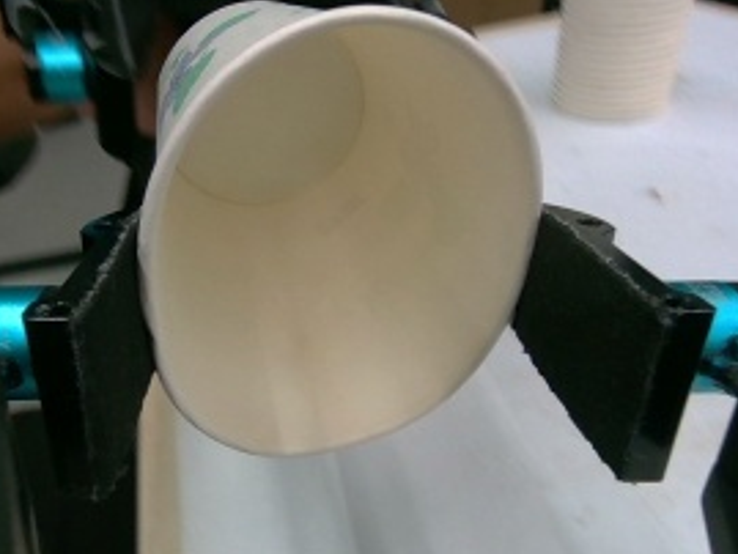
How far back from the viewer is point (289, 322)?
125 mm

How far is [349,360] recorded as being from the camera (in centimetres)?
11.9

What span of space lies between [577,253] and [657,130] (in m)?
0.344

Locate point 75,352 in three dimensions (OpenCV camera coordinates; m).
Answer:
(-0.035, 0.009, 0.067)

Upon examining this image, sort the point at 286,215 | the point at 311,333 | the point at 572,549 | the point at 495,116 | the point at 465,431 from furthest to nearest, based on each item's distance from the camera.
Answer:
the point at 465,431
the point at 572,549
the point at 286,215
the point at 311,333
the point at 495,116

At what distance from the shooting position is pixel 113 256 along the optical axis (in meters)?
0.080

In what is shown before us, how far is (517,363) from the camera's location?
0.792 ft

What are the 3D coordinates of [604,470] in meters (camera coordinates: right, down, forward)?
(0.075, 0.062, 0.202)

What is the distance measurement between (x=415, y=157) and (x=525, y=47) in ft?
1.534

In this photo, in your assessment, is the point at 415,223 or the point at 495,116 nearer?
the point at 495,116

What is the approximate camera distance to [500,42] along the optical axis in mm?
559

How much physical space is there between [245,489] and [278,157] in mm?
114

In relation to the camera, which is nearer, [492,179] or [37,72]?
[492,179]

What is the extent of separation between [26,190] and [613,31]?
1.906 m

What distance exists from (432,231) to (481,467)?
0.359 feet

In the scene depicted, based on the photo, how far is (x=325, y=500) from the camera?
0.642 ft

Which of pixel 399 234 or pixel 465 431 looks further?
pixel 465 431

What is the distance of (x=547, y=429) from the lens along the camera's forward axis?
0.215 metres

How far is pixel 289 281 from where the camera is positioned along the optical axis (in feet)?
0.453

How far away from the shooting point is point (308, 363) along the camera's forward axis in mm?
116

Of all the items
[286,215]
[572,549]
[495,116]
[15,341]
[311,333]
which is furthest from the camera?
[572,549]

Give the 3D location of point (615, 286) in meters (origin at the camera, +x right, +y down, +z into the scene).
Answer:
(0.033, 0.001, 0.085)
